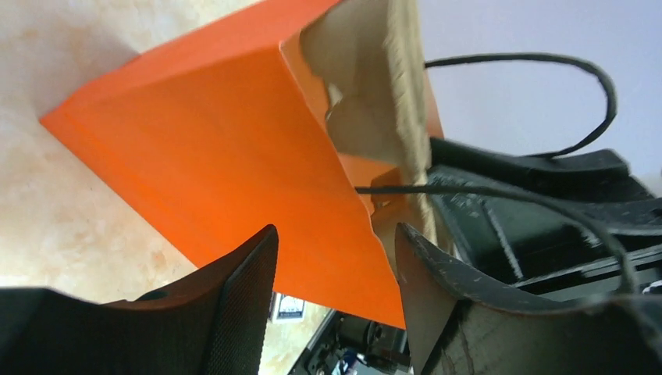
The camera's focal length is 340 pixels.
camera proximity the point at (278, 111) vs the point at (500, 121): the point at (278, 111)
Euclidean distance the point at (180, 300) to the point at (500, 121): 62.3cm
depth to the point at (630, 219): 16.2cm
